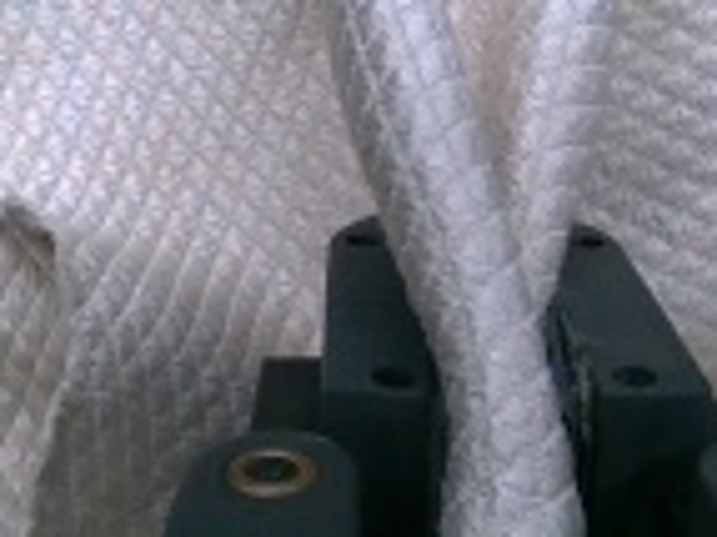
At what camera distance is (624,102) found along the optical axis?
4.23 inches

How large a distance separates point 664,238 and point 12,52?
0.075 metres

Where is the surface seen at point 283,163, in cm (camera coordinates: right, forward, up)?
(-0.8, 12.4, 1.2)

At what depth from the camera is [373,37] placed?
91 millimetres

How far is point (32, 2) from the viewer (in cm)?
12.4

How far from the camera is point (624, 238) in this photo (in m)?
0.114

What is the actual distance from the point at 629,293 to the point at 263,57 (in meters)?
0.053

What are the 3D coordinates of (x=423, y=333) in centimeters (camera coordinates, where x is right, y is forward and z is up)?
(0.5, 8.8, -0.5)

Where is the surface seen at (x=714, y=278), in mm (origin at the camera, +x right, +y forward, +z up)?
(38, 115, -1)

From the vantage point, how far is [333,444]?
7.5cm

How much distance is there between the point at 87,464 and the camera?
122mm

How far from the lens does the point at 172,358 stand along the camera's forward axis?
11.9cm

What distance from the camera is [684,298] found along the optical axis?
11.6 centimetres

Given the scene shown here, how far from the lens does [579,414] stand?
82 mm

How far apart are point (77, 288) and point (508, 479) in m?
0.057

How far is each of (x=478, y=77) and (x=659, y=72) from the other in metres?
0.021

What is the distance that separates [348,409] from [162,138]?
0.054 metres

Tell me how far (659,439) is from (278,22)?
6.9 centimetres
